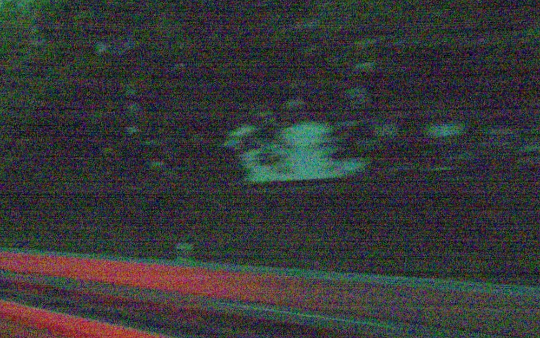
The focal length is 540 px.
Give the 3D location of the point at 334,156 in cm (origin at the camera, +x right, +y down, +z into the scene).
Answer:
(230, -41, 1973)

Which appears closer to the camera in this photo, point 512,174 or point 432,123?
point 512,174

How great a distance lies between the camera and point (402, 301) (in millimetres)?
11408

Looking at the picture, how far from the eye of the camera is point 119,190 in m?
28.1

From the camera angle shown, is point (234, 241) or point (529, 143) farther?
point (234, 241)

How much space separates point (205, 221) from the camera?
921 inches

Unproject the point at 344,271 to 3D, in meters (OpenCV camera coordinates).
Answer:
(2.43, 3.28, 17.59)

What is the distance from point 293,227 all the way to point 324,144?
3456 mm

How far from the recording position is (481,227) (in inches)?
638

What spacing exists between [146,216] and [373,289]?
52.1 ft

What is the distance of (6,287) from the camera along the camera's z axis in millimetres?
12893

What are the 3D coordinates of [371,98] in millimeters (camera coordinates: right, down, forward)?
(3514, -2337, 19137)

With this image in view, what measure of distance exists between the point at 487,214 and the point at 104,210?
20.5m

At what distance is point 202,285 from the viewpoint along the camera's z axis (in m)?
14.7

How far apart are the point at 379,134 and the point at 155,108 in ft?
36.7

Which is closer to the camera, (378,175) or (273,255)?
(378,175)

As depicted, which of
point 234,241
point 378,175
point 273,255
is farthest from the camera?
point 234,241

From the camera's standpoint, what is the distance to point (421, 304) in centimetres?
1106

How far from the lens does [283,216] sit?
74.5 feet

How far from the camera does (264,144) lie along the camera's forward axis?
76.1 feet

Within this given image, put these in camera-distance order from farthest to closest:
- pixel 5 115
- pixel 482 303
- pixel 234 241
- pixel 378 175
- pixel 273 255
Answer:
pixel 5 115, pixel 234 241, pixel 273 255, pixel 378 175, pixel 482 303

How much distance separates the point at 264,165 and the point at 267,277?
5.97m

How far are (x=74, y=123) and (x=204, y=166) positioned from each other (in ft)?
36.4
